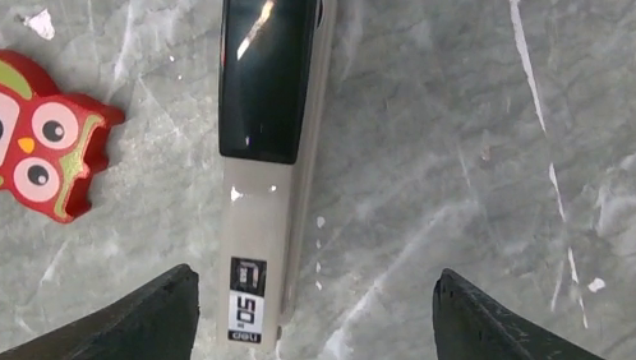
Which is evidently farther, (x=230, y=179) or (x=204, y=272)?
(x=204, y=272)

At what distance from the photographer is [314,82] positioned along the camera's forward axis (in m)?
0.190

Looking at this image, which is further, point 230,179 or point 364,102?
point 364,102

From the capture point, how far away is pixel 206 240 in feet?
0.792

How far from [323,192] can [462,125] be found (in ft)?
0.211

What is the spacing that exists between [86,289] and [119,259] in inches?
0.85

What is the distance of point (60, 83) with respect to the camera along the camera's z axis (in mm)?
228

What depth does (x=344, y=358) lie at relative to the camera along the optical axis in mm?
252

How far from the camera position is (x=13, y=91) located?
0.693 ft

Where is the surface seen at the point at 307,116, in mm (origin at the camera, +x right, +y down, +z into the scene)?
(-3, -21, 185)

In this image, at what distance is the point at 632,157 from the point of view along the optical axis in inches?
9.04

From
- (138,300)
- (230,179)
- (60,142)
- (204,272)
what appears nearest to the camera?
(138,300)

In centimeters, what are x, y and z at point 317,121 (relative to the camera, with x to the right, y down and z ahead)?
(0.0, -2.2, 21.6)

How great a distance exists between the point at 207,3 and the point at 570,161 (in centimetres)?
16.2

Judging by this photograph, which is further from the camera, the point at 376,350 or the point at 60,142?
the point at 376,350

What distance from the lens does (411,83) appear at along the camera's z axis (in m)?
0.226

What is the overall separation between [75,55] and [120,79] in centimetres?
2.0

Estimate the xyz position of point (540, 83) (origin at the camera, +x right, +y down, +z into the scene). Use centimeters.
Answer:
(9.1, -3.9, 22.4)

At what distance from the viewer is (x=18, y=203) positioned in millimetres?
239

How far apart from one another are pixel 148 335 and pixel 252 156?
8.2 cm

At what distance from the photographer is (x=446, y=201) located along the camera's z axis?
0.772ft

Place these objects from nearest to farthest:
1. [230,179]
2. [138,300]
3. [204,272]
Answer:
[138,300]
[230,179]
[204,272]

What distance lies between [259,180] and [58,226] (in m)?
0.110
